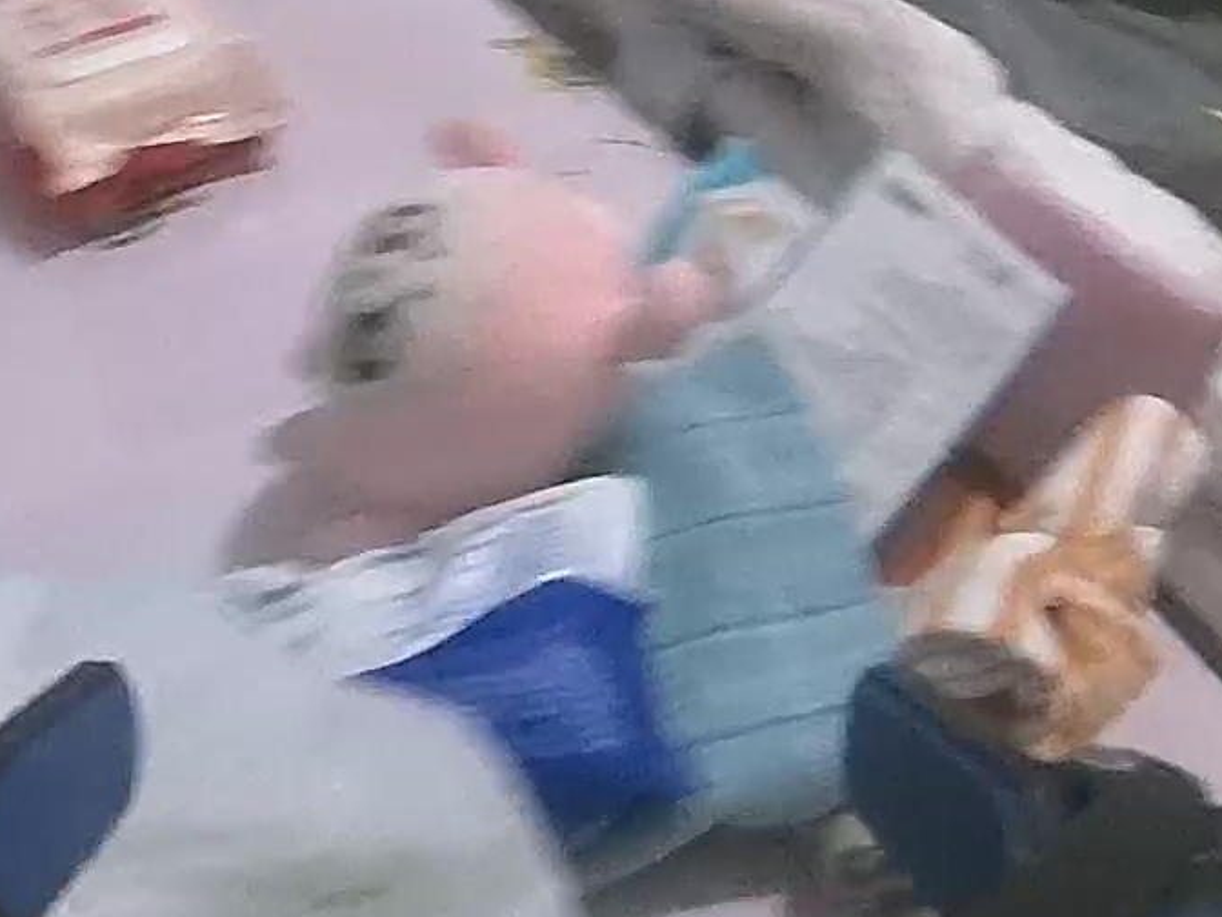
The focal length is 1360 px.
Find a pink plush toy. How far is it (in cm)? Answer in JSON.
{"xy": [480, 321], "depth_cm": 32.8}
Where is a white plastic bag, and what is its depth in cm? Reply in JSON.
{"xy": [330, 872], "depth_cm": 20.7}
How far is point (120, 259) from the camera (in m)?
0.53
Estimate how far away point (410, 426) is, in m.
0.33
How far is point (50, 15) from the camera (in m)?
0.58
